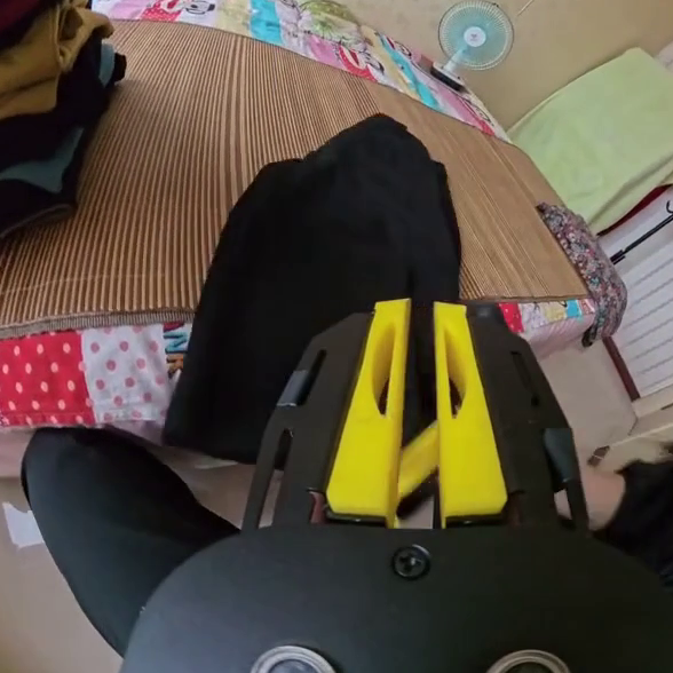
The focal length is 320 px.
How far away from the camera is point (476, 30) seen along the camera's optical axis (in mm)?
919

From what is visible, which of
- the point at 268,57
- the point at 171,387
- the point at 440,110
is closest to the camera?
the point at 171,387

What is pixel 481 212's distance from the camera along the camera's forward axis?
2.162 ft

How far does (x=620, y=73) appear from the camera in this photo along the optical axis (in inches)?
42.24

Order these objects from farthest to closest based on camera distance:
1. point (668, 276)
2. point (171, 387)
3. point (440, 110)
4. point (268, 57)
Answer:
point (668, 276), point (440, 110), point (268, 57), point (171, 387)

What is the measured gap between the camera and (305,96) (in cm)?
58.1

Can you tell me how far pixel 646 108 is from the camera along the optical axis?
101.1 centimetres

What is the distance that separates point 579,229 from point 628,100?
149.7 cm

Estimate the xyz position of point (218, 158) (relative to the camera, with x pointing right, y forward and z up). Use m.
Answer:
(-0.177, 0.403, 0.236)

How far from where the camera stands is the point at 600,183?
4.490ft

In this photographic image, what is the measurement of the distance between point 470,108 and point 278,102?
1045 mm

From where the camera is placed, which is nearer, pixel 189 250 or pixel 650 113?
pixel 189 250

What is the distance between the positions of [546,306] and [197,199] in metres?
0.680

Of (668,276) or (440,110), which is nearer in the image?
(440,110)

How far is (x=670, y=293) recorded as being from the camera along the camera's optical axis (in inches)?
54.32

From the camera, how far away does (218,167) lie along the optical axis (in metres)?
0.396

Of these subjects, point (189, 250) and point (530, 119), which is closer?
point (189, 250)

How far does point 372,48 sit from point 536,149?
1445 mm

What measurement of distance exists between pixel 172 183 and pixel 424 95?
1014 mm

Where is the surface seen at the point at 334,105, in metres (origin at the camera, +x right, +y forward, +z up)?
(-0.033, 0.616, 0.506)

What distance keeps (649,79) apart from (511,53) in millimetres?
991

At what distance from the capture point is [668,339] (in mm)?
1446

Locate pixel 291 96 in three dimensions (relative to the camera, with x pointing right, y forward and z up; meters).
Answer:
(-0.123, 0.558, 0.478)
